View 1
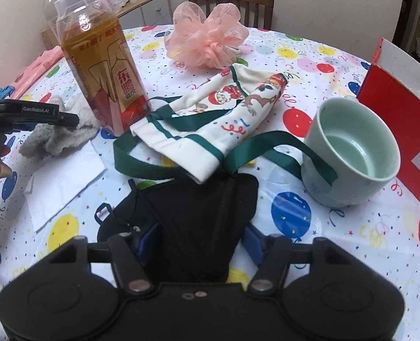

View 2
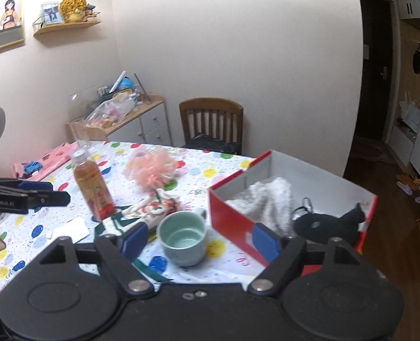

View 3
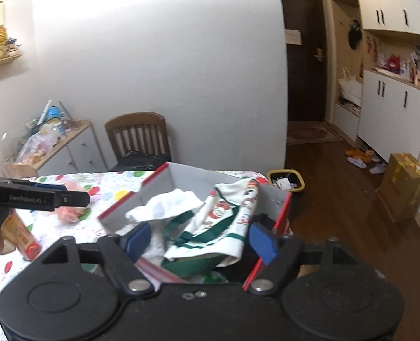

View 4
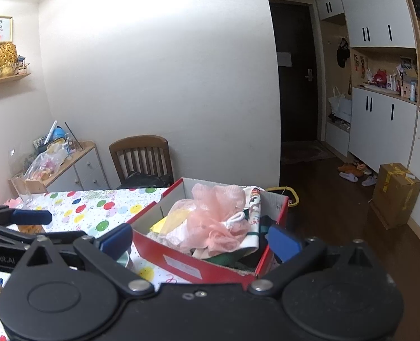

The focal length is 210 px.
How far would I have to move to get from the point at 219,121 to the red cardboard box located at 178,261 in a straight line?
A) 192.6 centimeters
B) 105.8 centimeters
B
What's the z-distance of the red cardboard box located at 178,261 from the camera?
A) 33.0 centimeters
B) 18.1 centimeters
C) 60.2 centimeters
A
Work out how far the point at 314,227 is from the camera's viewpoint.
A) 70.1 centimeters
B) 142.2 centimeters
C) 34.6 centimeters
B
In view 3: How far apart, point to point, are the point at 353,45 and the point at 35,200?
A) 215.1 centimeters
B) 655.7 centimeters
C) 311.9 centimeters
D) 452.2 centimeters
C
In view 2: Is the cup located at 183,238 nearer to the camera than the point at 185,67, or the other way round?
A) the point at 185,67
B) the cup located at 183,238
B
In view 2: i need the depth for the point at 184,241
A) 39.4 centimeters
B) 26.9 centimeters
A
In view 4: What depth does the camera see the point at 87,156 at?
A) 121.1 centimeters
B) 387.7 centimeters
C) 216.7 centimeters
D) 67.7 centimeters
A
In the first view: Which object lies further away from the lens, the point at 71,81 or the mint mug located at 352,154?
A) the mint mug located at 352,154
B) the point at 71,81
B
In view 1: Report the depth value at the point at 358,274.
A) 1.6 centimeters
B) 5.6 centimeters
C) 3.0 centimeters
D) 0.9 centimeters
B
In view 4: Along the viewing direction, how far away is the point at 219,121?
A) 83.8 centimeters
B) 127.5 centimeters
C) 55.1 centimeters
B
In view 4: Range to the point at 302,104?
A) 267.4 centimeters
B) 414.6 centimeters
A
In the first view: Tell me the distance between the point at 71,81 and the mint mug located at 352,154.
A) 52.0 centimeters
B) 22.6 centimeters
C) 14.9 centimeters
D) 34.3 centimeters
A
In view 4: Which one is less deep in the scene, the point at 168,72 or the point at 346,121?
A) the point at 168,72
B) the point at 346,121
A
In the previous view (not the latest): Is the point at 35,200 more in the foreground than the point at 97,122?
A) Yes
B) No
A
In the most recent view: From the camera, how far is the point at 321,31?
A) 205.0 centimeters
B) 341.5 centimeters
A
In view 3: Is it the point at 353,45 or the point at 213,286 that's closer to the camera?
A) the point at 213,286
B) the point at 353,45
A
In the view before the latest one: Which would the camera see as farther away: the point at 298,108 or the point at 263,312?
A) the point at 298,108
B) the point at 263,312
A
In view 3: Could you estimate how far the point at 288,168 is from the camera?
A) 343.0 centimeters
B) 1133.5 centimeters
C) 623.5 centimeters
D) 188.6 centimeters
D
